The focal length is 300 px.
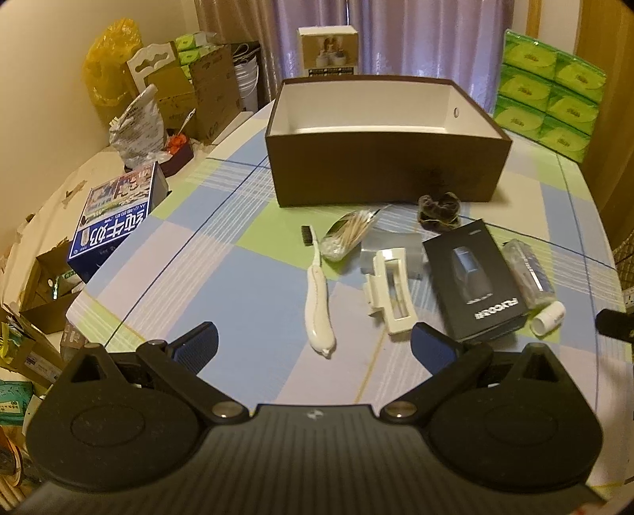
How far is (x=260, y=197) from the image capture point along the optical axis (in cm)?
45.0

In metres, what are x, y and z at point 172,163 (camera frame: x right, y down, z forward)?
(-0.542, -0.340, 0.999)

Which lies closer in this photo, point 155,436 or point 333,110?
point 155,436

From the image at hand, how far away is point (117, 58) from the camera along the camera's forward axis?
0.972 metres

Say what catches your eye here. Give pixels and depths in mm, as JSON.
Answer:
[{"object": "toothbrush", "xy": [318, 301], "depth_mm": 312}]

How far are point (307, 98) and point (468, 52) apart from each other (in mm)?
1176

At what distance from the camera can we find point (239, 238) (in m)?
0.395

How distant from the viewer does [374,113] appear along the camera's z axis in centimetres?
54.5

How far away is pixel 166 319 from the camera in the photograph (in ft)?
1.032

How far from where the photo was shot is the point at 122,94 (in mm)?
1123

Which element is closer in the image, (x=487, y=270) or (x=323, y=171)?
(x=487, y=270)

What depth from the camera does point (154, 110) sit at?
0.994m

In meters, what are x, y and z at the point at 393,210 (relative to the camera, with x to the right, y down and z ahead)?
(0.114, -0.062, 0.417)

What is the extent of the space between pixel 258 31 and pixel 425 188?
160.2 cm

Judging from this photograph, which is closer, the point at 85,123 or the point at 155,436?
the point at 155,436

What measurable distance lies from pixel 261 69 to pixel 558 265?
1.751 m

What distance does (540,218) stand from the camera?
0.383 m

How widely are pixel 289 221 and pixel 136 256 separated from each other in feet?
0.782
